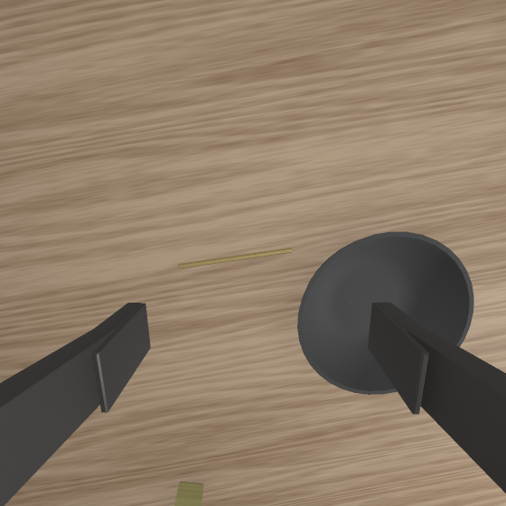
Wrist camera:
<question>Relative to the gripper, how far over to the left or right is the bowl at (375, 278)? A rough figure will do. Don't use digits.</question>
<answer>right: nine centimetres</answer>
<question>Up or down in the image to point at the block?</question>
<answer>down</answer>
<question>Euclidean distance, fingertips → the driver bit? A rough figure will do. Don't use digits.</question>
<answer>eight centimetres</answer>
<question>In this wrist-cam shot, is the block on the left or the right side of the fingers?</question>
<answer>left</answer>
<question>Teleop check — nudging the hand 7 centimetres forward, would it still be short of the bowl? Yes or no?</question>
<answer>yes</answer>
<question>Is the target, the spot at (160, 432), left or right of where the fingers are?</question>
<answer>left</answer>
